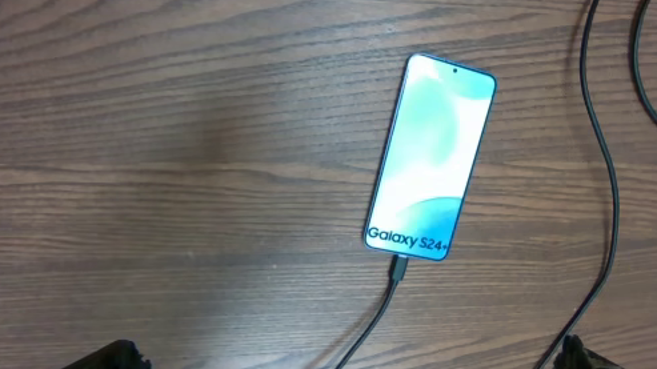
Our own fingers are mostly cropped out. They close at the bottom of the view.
Query: From where this photo was taken, how far away is the phone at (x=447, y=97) (inches)?
Result: 13.4 inches.
Query: Could you tell me how far to the left or right the phone is from the fingers (inches)?
Result: Right 2.9 inches.
